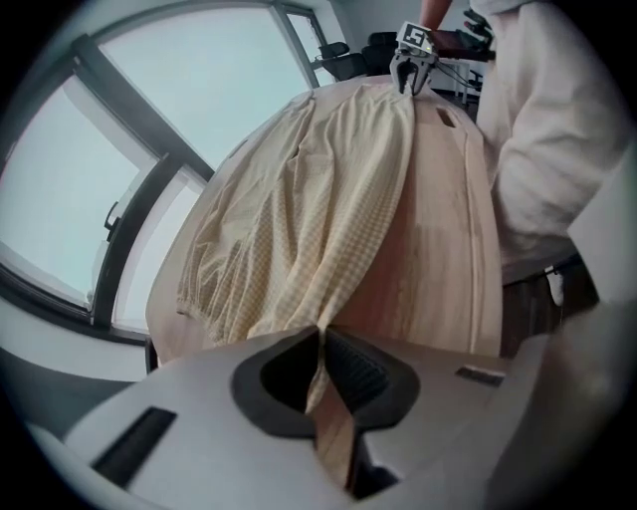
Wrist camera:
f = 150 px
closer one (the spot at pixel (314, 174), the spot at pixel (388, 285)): The spot at pixel (388, 285)
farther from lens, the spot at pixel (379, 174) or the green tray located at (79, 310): No green tray visible
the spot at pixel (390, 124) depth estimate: 202 mm
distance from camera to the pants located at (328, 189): 181 mm
